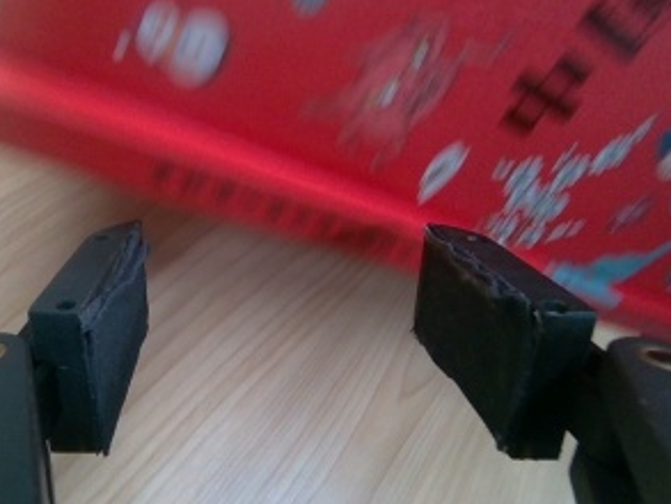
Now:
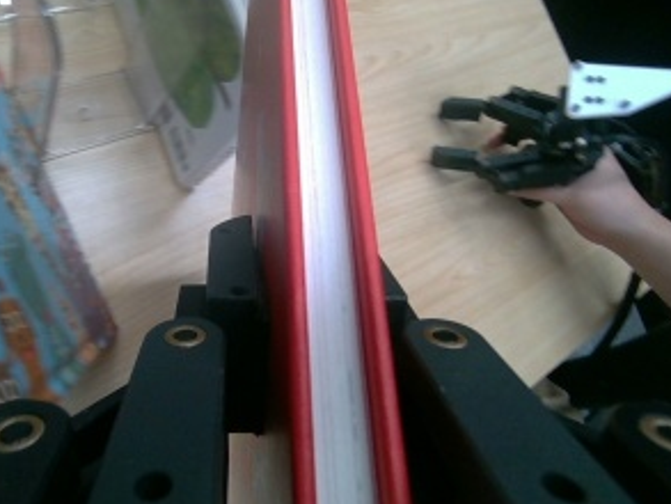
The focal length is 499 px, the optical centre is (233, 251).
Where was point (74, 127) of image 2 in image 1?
out of view
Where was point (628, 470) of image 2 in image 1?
on the gripper
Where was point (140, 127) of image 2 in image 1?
out of view
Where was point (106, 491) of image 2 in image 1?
on the gripper
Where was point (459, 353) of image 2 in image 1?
on the gripper
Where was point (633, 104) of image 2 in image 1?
out of view
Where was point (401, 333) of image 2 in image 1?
on the gripper
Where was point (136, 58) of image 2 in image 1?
out of view
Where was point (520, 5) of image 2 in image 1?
out of view
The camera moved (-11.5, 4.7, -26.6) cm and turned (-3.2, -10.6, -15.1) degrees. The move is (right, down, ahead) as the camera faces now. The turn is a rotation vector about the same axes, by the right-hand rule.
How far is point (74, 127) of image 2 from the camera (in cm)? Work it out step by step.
Match in image 1: out of view, so can't triangulate
Depth ≈ 33.8 cm
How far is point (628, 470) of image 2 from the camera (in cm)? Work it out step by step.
Match in image 1: it moves with the camera, so can't triangulate
Depth ≈ 5.8 cm
